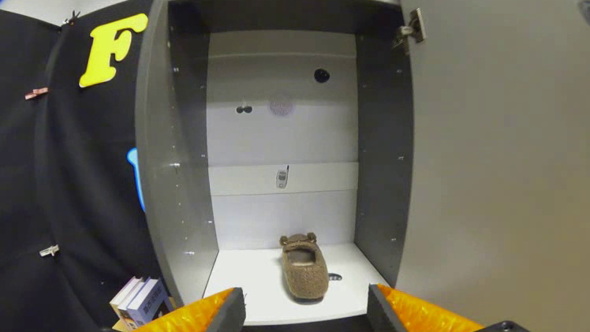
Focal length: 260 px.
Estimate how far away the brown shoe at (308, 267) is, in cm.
43.7
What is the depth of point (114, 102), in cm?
60.3
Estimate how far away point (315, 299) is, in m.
0.391
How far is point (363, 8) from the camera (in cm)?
33.1
